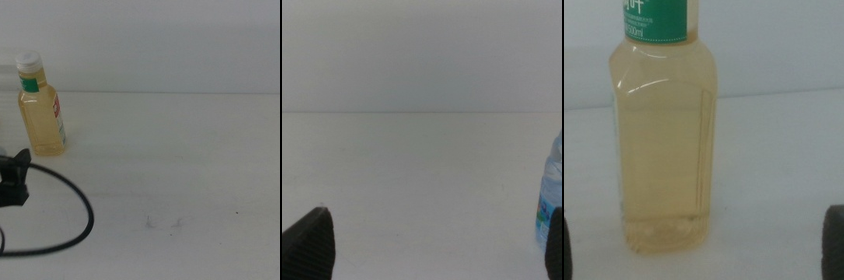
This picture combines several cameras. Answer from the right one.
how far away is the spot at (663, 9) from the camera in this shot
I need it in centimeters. 19.9 centimeters
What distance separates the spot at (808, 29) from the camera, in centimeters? 46.2 centimeters
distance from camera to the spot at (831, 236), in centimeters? 11.5 centimeters
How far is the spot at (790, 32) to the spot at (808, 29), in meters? 0.020 meters
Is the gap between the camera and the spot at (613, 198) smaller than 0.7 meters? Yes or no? yes
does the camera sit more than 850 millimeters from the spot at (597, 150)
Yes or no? no
